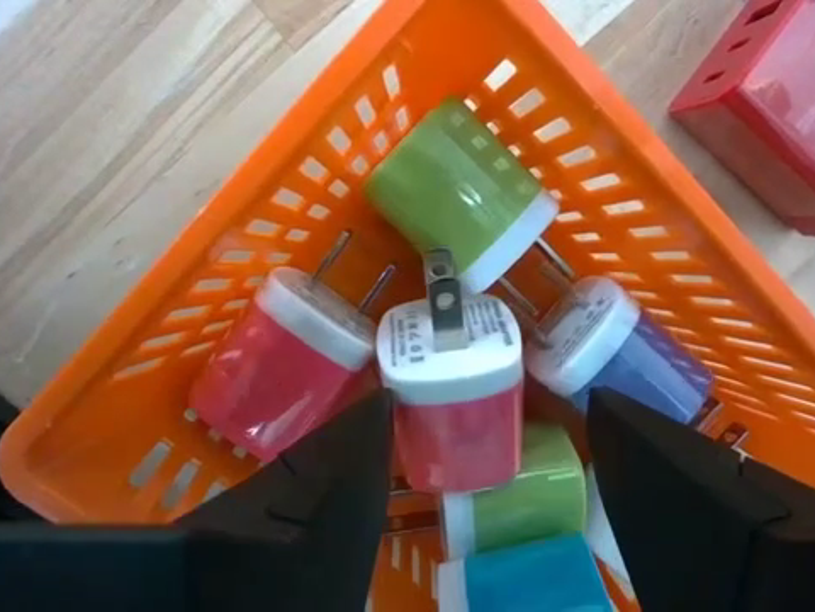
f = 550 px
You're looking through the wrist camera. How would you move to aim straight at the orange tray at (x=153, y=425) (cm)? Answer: left: 6.5, down: 0.1
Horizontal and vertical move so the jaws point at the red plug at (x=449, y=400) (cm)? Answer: left: 0.9, up: 1.0
